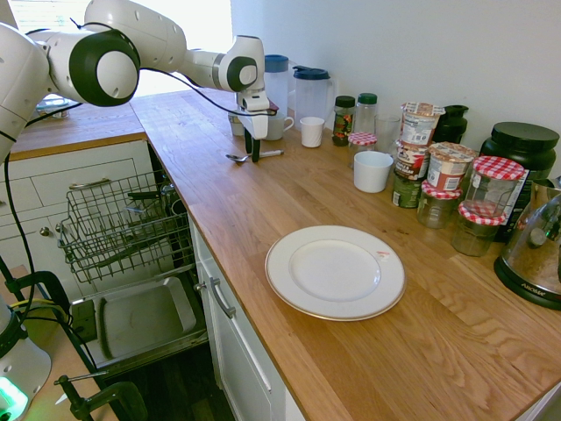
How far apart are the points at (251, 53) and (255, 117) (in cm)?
15.9
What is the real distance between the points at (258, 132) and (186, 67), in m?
0.242
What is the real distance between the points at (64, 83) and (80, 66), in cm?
5.4
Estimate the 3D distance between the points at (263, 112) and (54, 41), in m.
0.516
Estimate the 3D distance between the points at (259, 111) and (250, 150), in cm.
20.3
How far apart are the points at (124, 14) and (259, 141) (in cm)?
50.1
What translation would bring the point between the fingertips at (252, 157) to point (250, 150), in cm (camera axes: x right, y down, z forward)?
-1.1, -2.7, 2.7
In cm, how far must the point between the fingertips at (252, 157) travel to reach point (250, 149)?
4.1
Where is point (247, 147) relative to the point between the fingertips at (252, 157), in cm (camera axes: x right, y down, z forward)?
-1.9, -3.5, 1.9
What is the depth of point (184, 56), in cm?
67.9
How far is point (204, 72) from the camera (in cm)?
85.7
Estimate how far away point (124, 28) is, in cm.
55.7
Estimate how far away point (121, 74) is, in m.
0.510
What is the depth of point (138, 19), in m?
0.571
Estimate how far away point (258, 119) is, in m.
0.927
